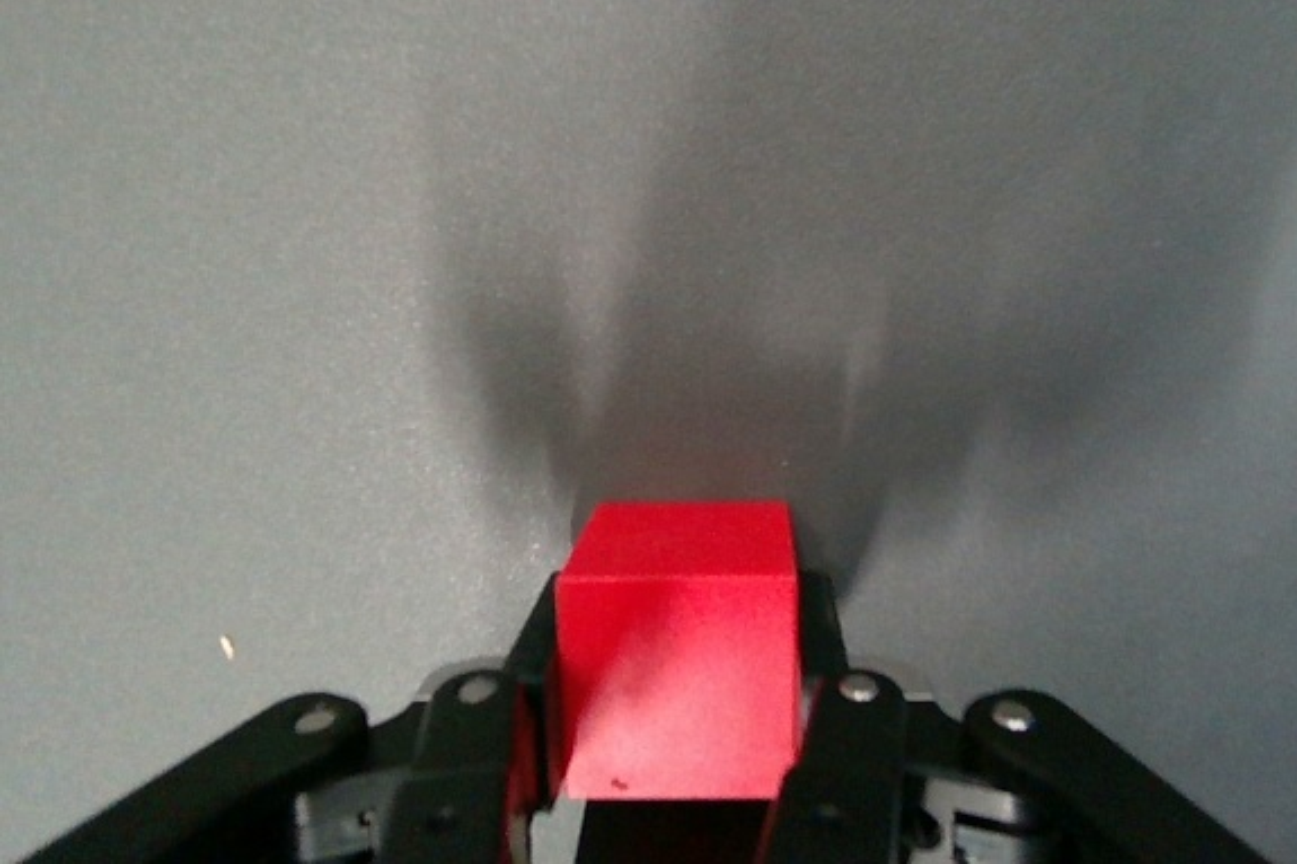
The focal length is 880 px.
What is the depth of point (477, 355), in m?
0.15
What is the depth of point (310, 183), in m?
0.14
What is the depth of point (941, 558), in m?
0.16
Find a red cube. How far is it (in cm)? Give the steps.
Location: (673, 592)
Edges: (675, 505), (680, 798)
Size in the image = √((680 - 675)² + (798 - 505)²) = 293 px
True size ≈ 4.5 cm
Depth = focal length × true size / size in the image = 880 × 4.5 / 293 = 13.5 cm
